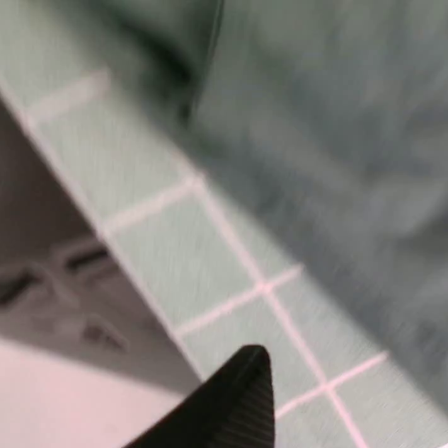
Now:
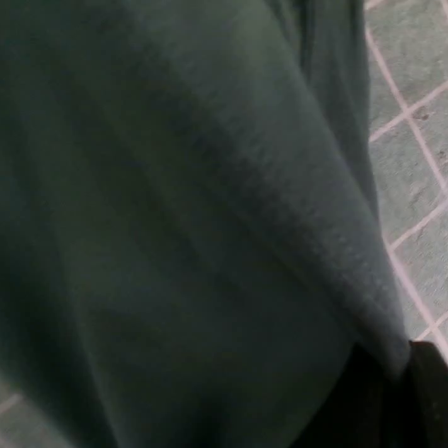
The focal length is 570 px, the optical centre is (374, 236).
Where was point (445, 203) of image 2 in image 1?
out of view
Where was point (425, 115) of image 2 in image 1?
out of view
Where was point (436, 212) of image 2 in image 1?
out of view
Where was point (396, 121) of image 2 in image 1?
out of view
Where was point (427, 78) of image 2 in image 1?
out of view
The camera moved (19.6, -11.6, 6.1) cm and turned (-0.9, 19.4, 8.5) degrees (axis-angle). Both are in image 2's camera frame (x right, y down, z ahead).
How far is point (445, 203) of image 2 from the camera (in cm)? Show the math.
In image 1: out of view, so can't triangulate
Estimated depth ≈ 27.1 cm
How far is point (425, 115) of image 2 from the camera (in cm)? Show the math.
In image 1: out of view, so can't triangulate
Estimated depth ≈ 25.8 cm
